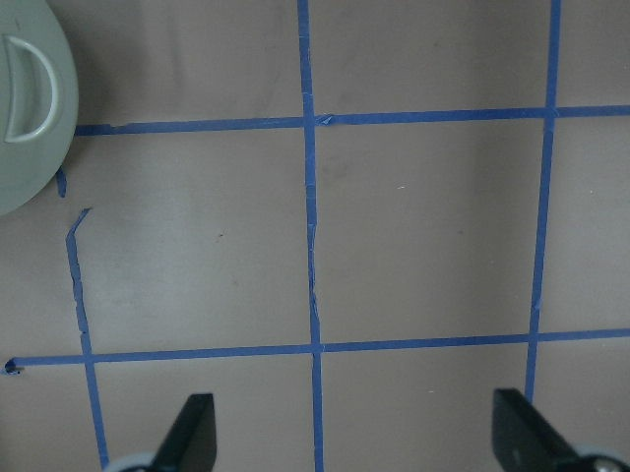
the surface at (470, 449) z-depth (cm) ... 53.2
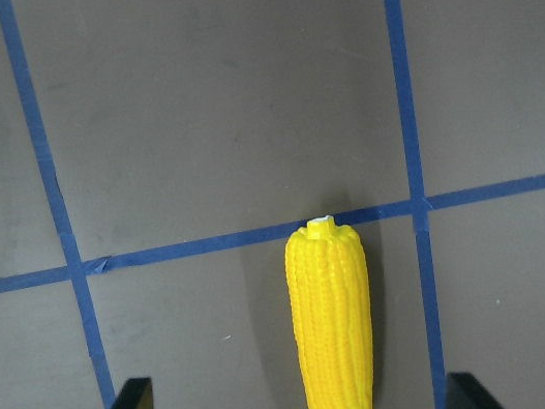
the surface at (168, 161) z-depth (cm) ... 31.2
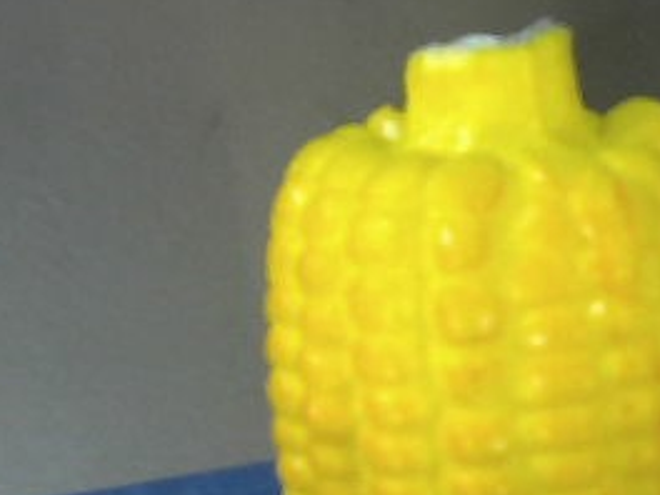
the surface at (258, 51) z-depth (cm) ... 20.0
